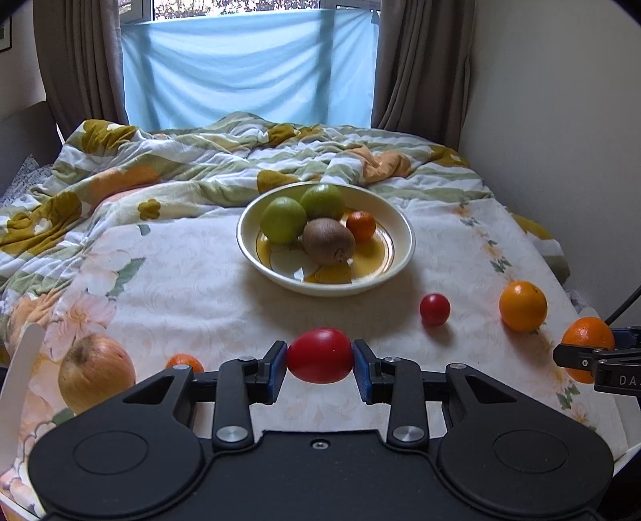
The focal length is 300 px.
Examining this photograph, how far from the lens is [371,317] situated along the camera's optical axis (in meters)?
0.280

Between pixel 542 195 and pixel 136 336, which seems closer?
pixel 136 336

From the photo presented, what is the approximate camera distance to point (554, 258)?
20.41 inches

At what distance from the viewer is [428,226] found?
1.283 ft

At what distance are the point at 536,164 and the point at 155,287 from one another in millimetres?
1107

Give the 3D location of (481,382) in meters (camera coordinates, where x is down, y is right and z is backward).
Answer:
(0.034, 0.053, -0.085)

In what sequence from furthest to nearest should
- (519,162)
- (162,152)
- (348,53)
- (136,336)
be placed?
(348,53) > (519,162) > (162,152) > (136,336)

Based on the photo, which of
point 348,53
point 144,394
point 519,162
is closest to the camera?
point 144,394

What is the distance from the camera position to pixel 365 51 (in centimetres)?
115.0

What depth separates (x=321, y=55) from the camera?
1.151 meters

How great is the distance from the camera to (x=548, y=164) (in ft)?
2.332

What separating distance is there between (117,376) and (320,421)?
156 millimetres

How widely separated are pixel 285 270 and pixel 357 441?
258 mm

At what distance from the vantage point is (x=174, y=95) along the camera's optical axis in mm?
1175

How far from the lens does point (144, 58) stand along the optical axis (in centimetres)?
98.5

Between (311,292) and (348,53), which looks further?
(348,53)

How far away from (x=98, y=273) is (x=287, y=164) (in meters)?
0.718

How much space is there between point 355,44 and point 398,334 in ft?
4.842

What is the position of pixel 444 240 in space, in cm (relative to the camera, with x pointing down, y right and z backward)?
(-5.3, 16.5, -37.3)

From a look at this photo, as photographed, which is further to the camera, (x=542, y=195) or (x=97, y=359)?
(x=542, y=195)

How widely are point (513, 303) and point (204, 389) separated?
0.948 ft

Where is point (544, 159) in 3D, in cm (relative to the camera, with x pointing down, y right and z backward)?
(-39.9, 74.1, -72.1)

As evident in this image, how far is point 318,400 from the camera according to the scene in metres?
0.221
